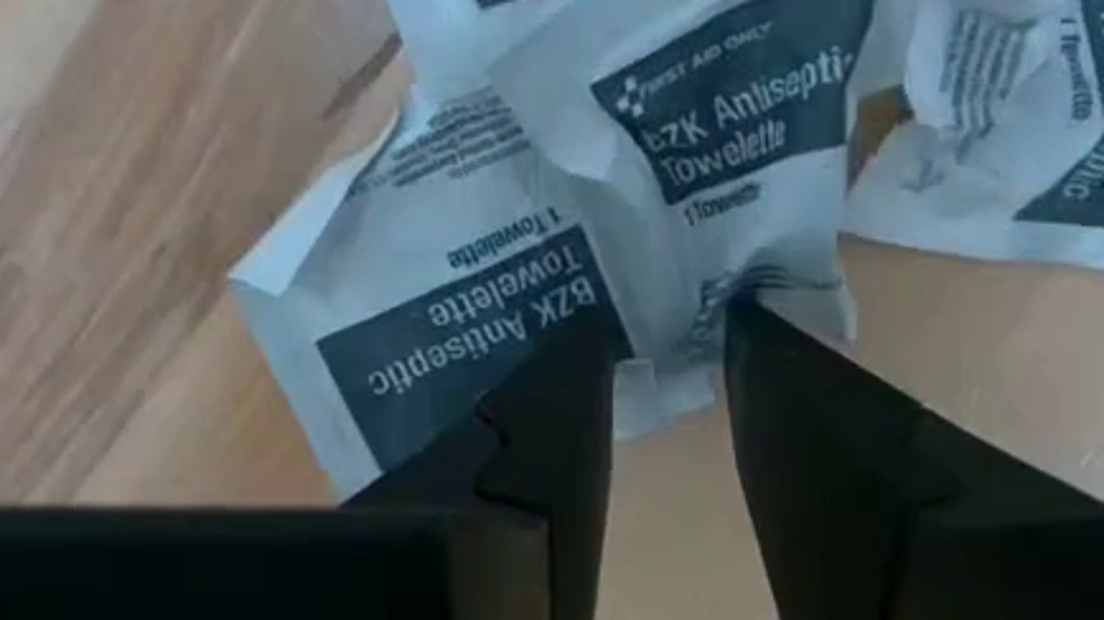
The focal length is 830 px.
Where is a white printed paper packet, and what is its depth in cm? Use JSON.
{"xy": [420, 268], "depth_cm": 10.4}
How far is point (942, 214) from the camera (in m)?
0.108
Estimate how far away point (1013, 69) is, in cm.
10.3
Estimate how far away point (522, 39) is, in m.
0.099
